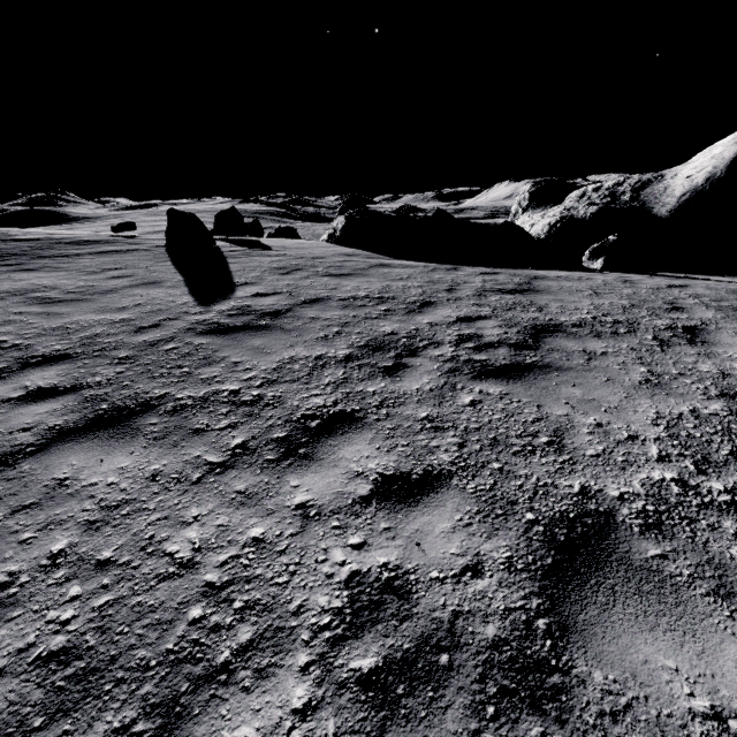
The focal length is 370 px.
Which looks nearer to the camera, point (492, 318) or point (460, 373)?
point (460, 373)

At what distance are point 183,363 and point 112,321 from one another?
2.41m

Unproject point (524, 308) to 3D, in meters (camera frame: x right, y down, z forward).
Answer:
(2.88, -1.12, 6.80)

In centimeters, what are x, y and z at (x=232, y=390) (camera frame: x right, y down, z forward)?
(-152, 25, 411)

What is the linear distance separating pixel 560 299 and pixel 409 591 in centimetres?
687

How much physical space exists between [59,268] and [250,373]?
348 inches

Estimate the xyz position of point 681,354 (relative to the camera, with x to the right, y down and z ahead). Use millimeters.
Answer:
(4139, -191, 4879)

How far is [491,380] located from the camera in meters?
4.27

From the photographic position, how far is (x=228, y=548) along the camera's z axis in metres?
2.32

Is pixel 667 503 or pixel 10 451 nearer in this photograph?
pixel 667 503

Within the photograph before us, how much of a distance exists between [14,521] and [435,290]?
718 cm

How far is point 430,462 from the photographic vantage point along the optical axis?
302cm

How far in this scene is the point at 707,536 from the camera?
93.0 inches

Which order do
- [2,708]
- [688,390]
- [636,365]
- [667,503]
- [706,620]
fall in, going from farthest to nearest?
[636,365] > [688,390] > [667,503] > [706,620] > [2,708]

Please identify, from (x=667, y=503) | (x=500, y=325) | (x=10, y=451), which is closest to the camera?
(x=667, y=503)

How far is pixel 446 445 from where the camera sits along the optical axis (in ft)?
10.6

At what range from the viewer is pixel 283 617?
1.94m

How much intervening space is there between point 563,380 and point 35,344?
7122 millimetres

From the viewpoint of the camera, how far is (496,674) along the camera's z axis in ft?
5.61

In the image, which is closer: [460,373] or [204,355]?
[460,373]

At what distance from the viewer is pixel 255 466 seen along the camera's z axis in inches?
118

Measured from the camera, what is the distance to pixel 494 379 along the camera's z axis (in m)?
4.29

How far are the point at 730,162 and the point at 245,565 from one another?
23.0 m
